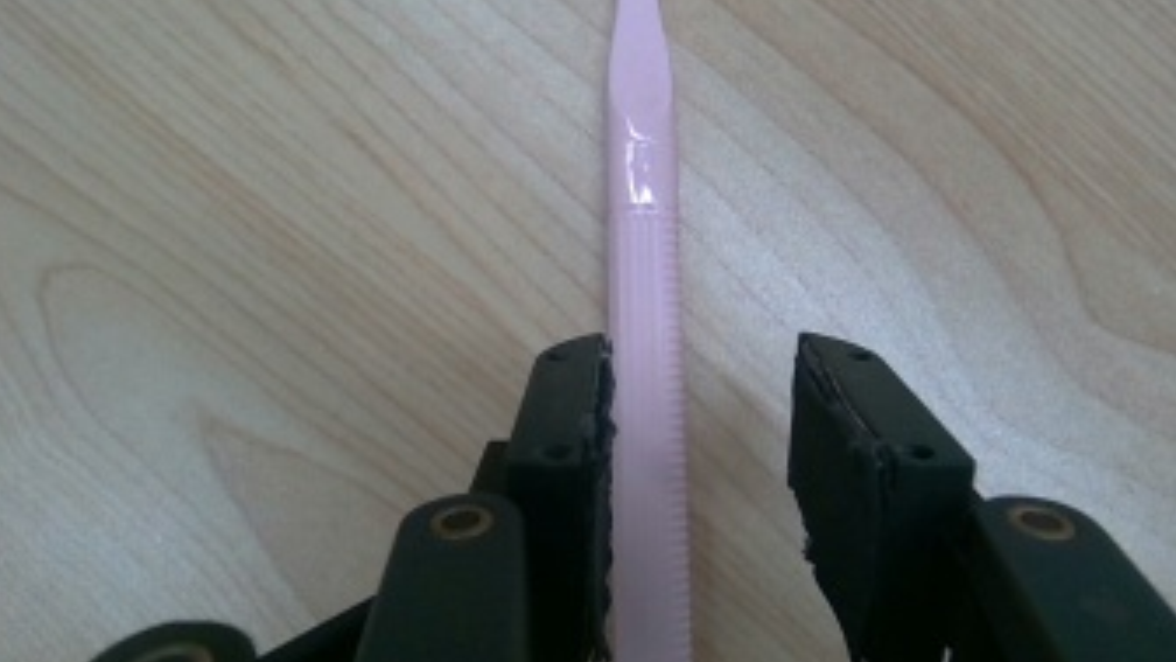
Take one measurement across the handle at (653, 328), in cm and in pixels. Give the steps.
Actual size ≈ 1.3 cm
Edges: (607, 329), (680, 328)
Size in the image = √((680 − 607)² + (329 − 328)²) = 73 px
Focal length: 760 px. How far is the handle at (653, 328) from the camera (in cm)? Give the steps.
Distance from the camera = focal length × actual size ÷ size in the image = 760 × 1.3 ÷ 73 = 13.5 cm
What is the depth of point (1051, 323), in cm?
13.5
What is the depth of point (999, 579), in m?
0.06
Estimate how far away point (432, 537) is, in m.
0.07
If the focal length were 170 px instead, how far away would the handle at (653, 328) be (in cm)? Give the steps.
Distance from the camera = focal length × actual size ÷ size in the image = 170 × 1.3 ÷ 73 = 3.0 cm
